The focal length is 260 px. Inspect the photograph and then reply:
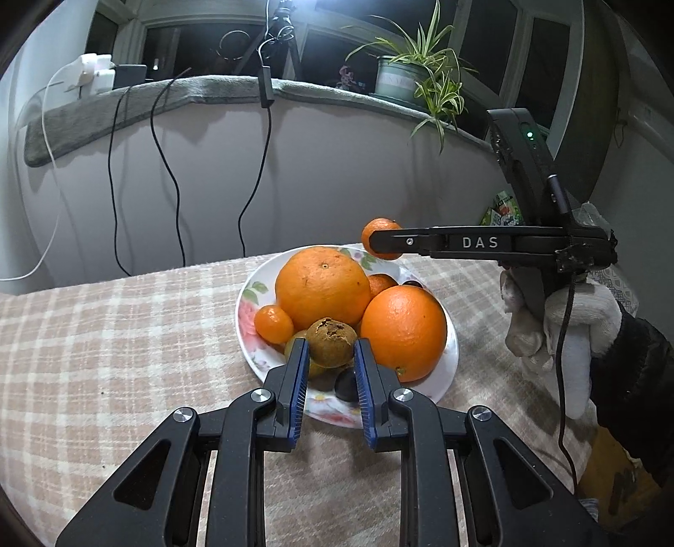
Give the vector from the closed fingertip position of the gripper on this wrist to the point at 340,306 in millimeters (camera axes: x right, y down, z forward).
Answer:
(6, -17, 45)

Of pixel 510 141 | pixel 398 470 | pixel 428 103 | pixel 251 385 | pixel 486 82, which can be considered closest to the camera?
pixel 510 141

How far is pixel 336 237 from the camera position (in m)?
0.550

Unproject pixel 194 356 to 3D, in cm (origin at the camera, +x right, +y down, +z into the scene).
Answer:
(-10.6, 5.9, 17.3)

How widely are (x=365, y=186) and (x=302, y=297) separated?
0.389 metres

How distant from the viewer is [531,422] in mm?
167

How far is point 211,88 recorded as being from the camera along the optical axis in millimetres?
254

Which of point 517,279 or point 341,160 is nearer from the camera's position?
point 517,279

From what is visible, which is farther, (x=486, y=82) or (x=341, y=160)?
(x=486, y=82)

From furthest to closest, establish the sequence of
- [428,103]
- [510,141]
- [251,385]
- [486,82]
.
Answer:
[486,82] > [428,103] > [251,385] > [510,141]

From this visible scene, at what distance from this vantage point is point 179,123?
272mm

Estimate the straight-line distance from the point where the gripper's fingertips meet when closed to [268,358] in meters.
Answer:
0.053

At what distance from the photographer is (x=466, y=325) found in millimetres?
261

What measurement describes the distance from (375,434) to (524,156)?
165mm

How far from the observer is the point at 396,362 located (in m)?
0.152

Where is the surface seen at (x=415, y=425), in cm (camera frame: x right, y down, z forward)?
(2.4, 4.2, 6.4)

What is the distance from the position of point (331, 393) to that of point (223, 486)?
122mm

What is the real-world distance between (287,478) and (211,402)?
0.237ft

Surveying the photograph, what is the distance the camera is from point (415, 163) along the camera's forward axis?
50.3 centimetres

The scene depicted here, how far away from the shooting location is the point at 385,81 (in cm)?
43.3

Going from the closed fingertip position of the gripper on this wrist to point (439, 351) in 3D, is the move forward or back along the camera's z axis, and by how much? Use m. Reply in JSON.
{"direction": "forward", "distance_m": 0.026}

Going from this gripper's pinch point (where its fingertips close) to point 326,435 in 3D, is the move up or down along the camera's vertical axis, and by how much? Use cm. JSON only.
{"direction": "down", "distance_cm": 6.9}

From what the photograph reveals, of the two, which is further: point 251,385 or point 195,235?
point 195,235

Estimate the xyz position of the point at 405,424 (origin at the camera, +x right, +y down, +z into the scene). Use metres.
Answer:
(0.023, 0.045, 0.069)

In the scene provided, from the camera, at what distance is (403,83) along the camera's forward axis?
0.413 metres

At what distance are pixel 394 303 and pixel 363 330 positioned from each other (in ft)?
0.093

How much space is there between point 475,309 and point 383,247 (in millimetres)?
176
